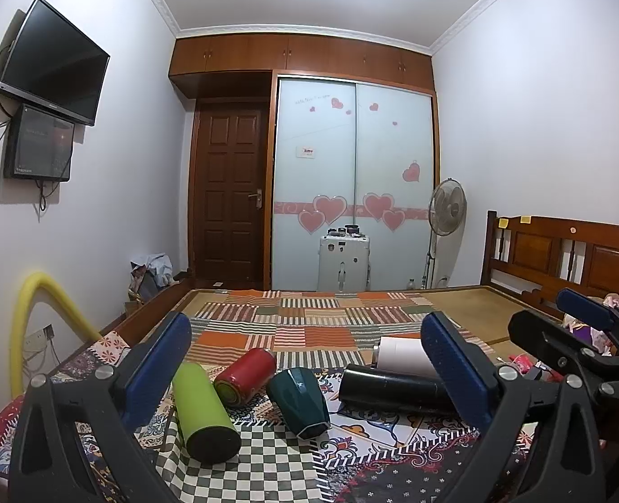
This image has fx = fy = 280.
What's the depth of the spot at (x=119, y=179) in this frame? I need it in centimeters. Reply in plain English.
From where the picture was taken, the spot at (x=119, y=179) is about 148.2 cm away.
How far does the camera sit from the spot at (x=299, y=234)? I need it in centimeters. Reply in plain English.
The range from the camera to the spot at (x=299, y=234) is 231.0 cm.
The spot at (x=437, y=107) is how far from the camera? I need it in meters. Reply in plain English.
The depth of the spot at (x=437, y=107) is 2.175 m.
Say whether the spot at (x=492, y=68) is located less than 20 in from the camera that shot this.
no
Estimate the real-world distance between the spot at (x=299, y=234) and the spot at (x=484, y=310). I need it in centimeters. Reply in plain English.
The real-world distance between the spot at (x=299, y=234) and the spot at (x=484, y=310) is approximately 155.5 cm.
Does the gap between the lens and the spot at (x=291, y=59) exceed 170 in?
no
